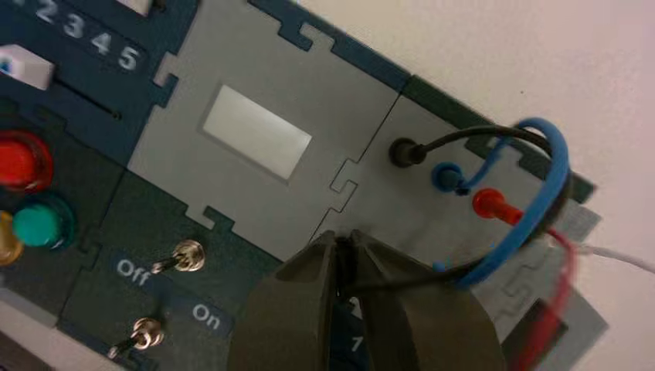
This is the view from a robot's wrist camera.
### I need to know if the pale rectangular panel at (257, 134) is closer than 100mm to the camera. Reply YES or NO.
NO

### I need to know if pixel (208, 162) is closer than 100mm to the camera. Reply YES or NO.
NO

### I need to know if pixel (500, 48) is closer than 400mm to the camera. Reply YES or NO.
YES

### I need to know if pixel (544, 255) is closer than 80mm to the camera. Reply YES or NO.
NO

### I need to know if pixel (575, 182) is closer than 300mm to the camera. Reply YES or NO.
YES

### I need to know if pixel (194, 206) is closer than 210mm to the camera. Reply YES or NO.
YES

